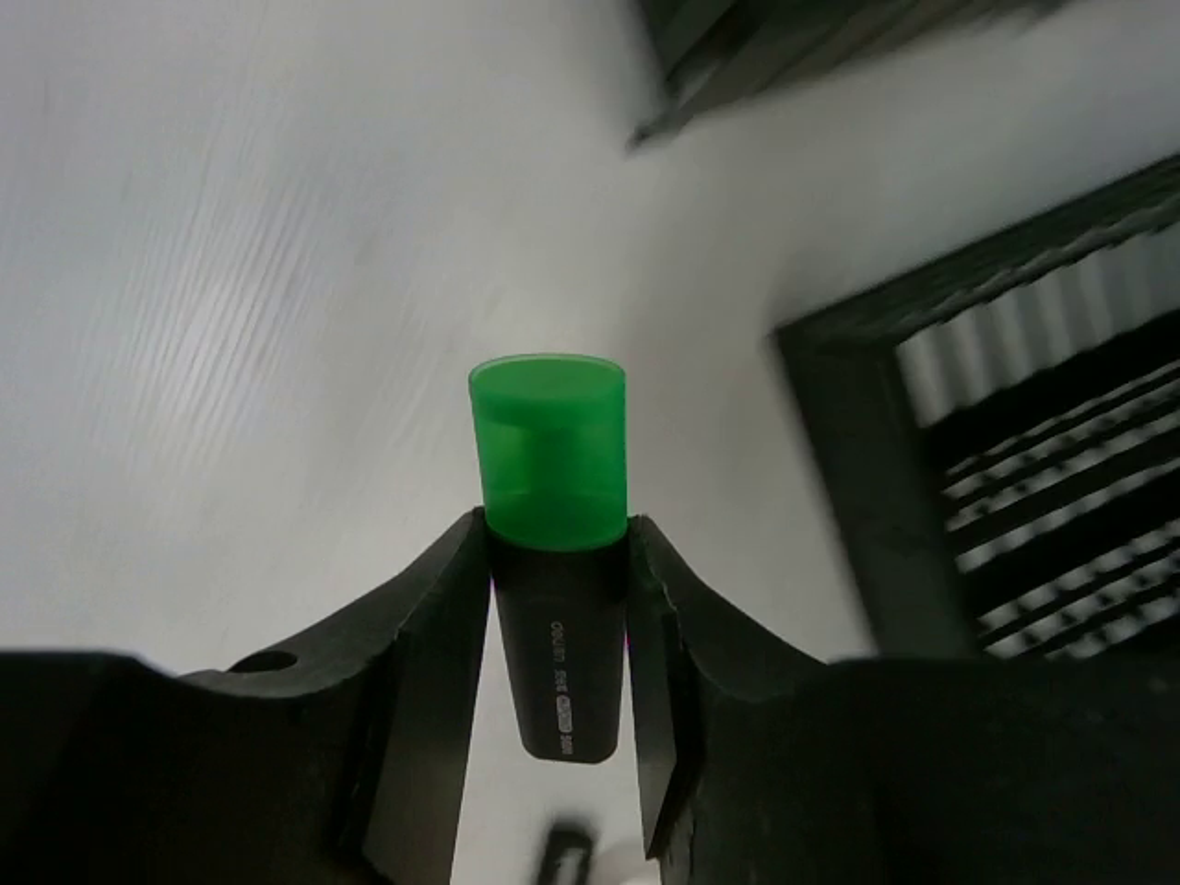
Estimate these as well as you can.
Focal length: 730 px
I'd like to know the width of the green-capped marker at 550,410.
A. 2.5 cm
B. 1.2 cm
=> A.
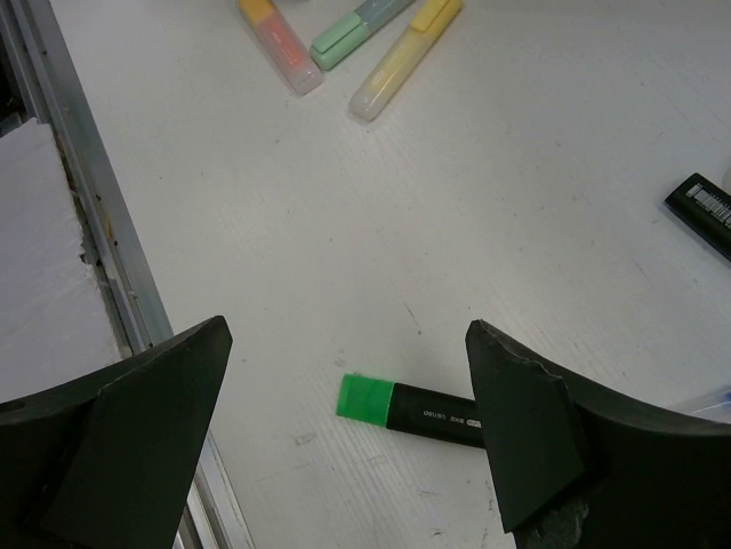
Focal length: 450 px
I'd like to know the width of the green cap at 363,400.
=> 3.0 cm
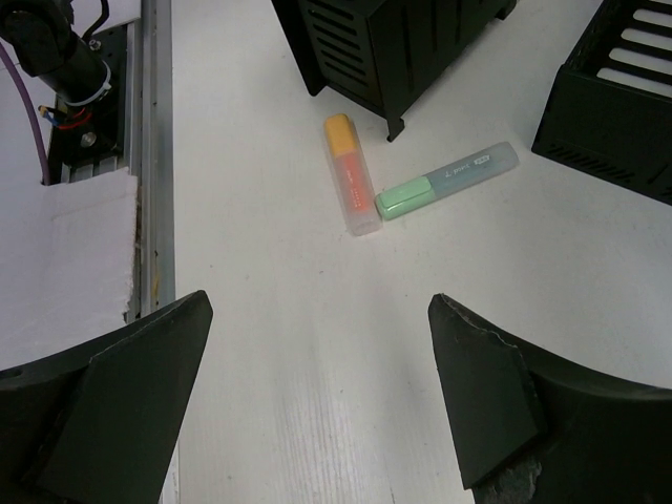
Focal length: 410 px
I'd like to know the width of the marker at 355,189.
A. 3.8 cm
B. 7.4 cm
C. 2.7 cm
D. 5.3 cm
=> C.
